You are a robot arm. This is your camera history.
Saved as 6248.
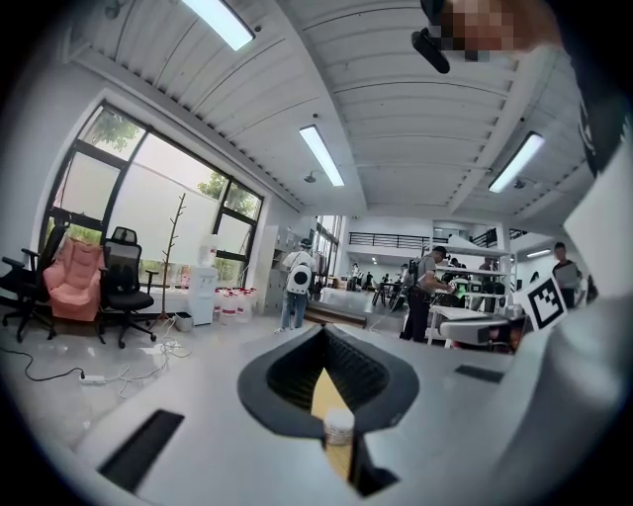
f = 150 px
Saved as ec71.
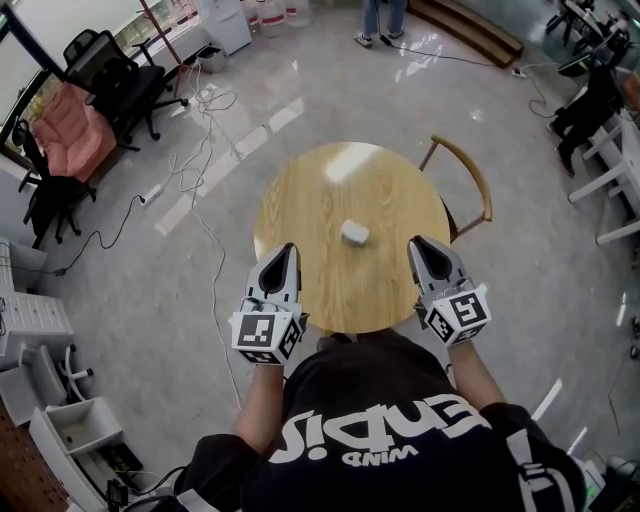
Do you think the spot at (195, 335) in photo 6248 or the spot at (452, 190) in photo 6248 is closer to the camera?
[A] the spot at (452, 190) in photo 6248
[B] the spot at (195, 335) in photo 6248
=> [B]
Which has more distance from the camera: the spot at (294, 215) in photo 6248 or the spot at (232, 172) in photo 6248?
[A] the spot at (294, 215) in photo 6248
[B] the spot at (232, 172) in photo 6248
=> [A]
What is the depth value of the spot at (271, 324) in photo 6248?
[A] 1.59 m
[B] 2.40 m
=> [B]
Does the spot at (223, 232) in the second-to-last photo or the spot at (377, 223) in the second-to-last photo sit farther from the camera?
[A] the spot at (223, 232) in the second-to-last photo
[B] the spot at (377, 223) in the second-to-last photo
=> [B]
